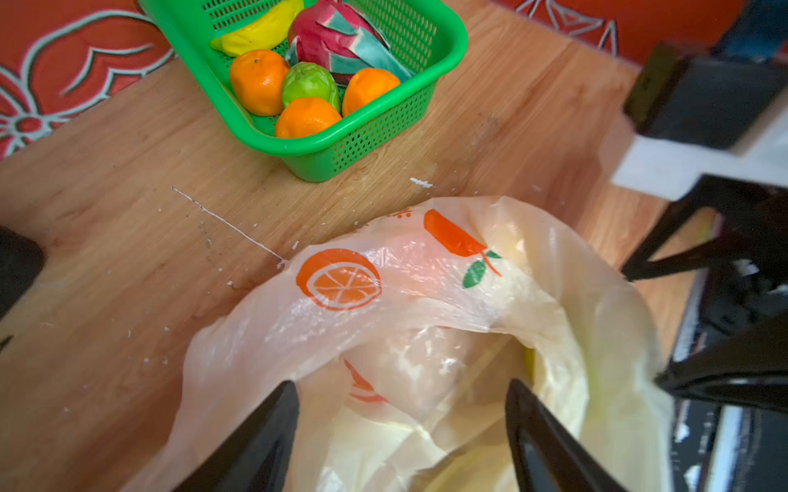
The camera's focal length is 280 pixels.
Input: Someone sharing the camera's viewpoint is told to glance toward the orange at (258, 69). With 12 o'clock straight ahead, should they glance nearer 9 o'clock or 3 o'clock?
Output: 9 o'clock
Input: Suppose a toy car drives from the orange at (258, 69) straight to the photo's right side. Does it have to cross the middle of the photo?
Output: Yes
